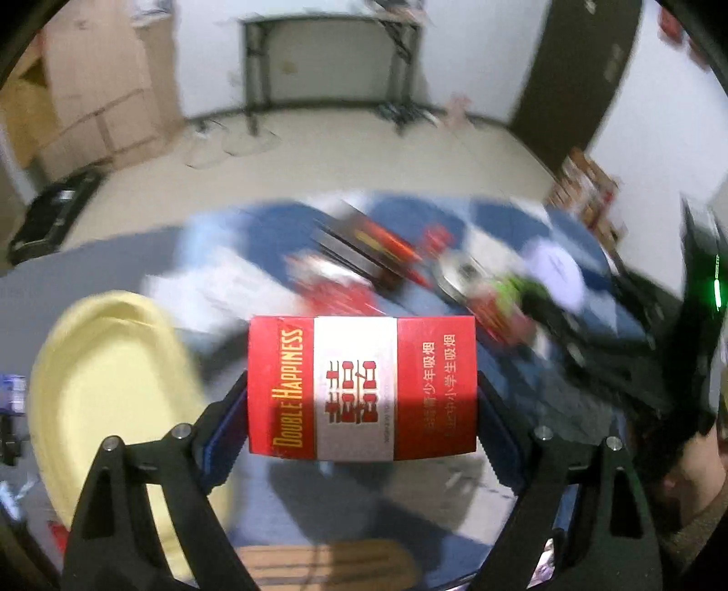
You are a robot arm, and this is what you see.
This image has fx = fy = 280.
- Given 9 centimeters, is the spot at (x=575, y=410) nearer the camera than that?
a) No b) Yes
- a
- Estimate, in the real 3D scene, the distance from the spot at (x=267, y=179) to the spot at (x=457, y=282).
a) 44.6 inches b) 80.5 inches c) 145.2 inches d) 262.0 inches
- a
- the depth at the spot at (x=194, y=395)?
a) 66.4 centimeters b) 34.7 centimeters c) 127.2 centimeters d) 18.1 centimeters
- d
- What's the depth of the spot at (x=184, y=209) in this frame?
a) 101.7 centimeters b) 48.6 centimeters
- a
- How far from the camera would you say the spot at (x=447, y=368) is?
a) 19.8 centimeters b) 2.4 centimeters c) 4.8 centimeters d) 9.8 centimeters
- d
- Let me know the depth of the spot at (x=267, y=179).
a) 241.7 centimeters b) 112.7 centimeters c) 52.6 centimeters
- b
